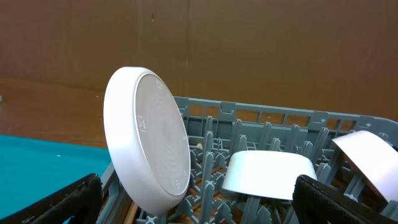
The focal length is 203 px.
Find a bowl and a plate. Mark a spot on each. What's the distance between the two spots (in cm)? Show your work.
Bowl: pixel (267, 176), depth ≈ 21.0 cm
Plate: pixel (150, 146), depth ≈ 19.7 cm
Difference across the image ≈ 12.4 cm
Depth difference = 21.0 − 19.7 = 1.3 cm
Distance = √(difference across the image² + depth difference²) = √(12.4² + 1.3²) = 12.5 cm
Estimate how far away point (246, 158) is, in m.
0.233
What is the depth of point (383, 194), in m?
0.247
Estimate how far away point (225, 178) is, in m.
0.254
